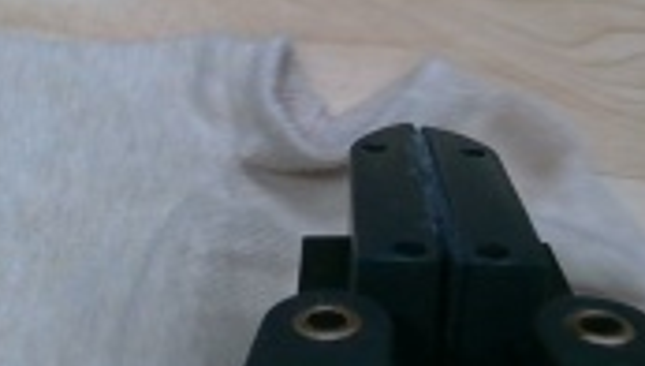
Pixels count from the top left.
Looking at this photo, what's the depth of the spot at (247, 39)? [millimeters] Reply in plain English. About 169mm.
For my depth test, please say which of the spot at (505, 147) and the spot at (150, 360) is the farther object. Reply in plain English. The spot at (505, 147) is further.
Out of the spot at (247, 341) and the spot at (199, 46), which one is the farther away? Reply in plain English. The spot at (199, 46) is more distant.
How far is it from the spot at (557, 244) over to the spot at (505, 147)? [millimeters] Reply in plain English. 26mm
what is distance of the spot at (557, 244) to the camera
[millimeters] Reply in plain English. Depth: 137mm.
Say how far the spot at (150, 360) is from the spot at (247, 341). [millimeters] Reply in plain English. Roughly 14mm in a straight line.
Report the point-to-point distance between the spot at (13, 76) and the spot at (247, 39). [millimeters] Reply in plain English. Close to 47mm.
